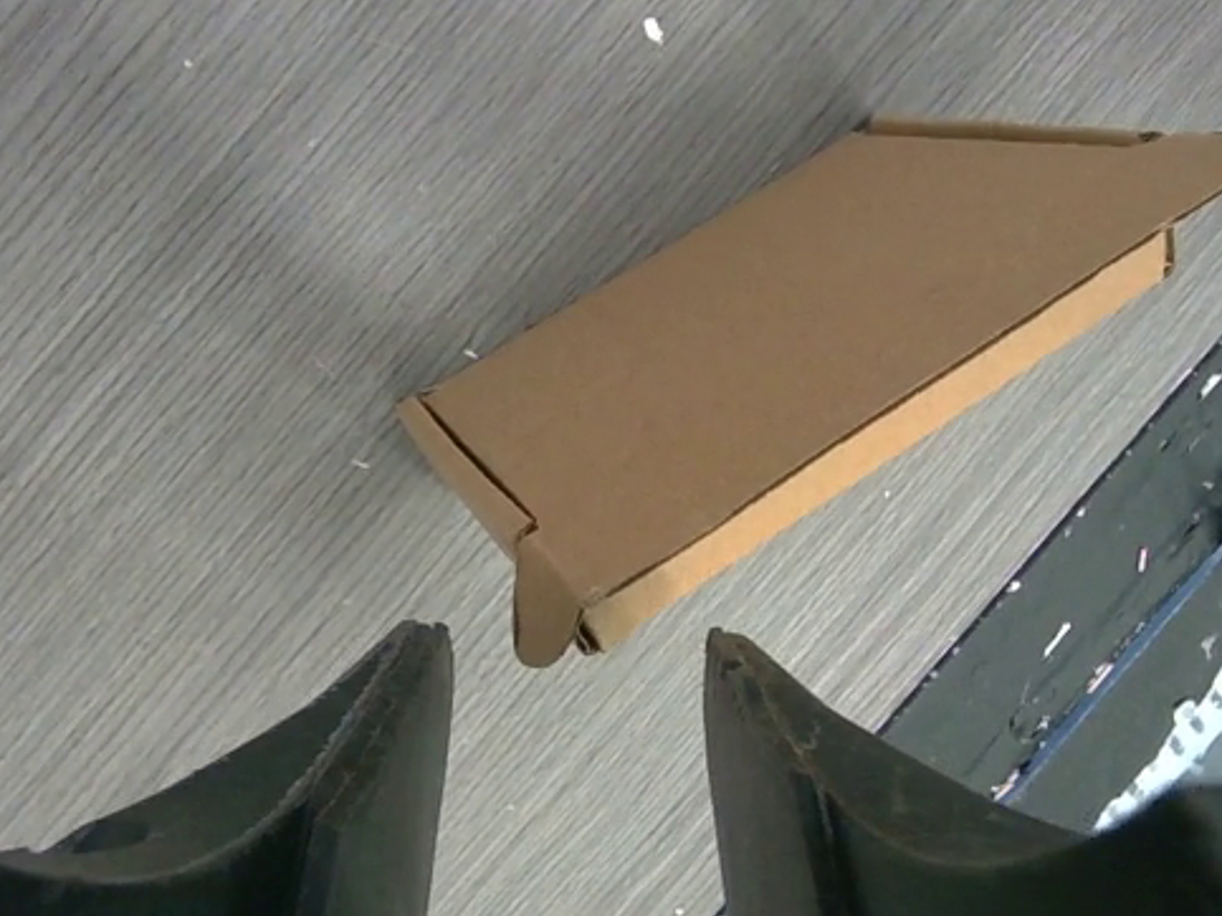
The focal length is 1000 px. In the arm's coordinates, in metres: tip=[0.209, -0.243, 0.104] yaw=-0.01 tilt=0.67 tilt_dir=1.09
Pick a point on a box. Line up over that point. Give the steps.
Box: at (641, 439)
Going straight down, the gripper lands at: (445, 495)
Offset right in the image ~ 0.017 m
Offset up in the image ~ 0.027 m
Image right, in the arm's axes = (cos(yaw), sin(yaw)) = (cos(-0.01), sin(-0.01)) = (1.000, -0.010)
Image up, in the arm's axes = (-sin(yaw), cos(yaw)) = (0.010, 1.000)
Move = offset right * image right + offset up * image up = 0.017 * (1.000, -0.010) + 0.027 * (0.010, 1.000) = (0.017, 0.027) m
New position = tip + move = (0.209, -0.243) + (0.017, 0.027) = (0.226, -0.216) m
Length of the move = sqrt(0.017**2 + 0.027**2) = 0.032 m
Lined up already (within 0.02 m)? 0.032 >= 0.02, so no
